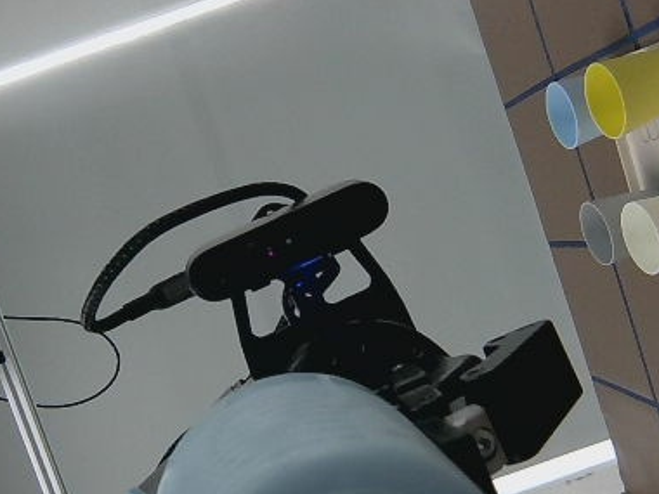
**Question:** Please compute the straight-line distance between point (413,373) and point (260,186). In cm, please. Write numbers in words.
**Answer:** fourteen centimetres

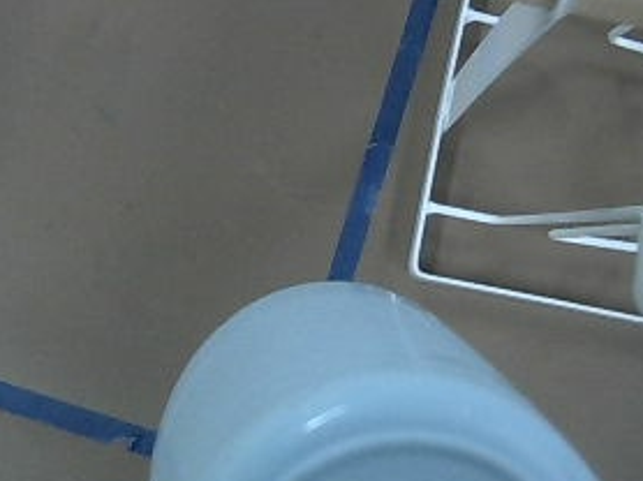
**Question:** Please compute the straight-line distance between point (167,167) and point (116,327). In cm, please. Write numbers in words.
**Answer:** six centimetres

